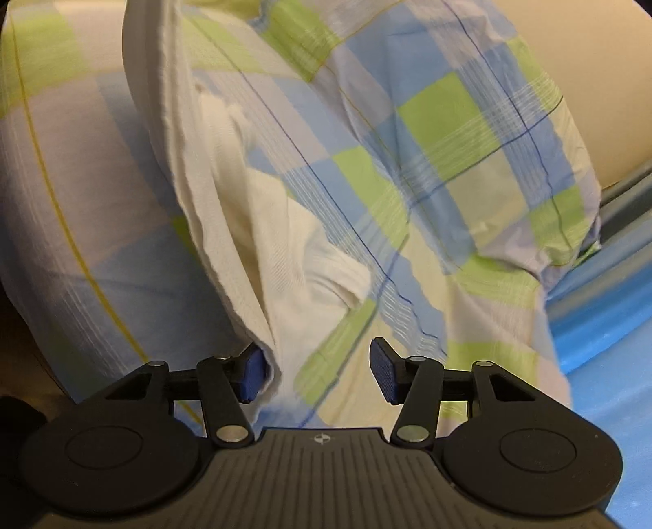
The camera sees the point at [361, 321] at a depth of twenty-eight centimetres.
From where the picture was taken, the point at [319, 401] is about twenty-one centimetres away.
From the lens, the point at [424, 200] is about fifty-seven centimetres away.
